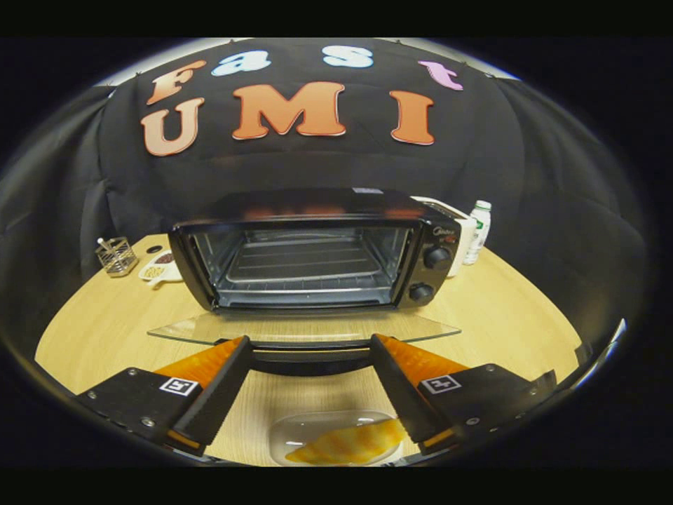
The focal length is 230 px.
Depth order question: does the white dish @ (x=160, y=268) come after the surface at (x=392, y=109) going away from the camera? (Y/N)
N

Depth order question: does the black toaster oven @ (x=313, y=250) come after the surface at (x=259, y=210) going away from the camera? (Y/N)
Y

Depth order question: does the surface at (x=244, y=237) come after the surface at (x=394, y=271) going away from the camera? (Y/N)
Y

Depth order question: does the surface at (x=165, y=120) come after the surface at (x=304, y=289) going away from the camera? (Y/N)
Y

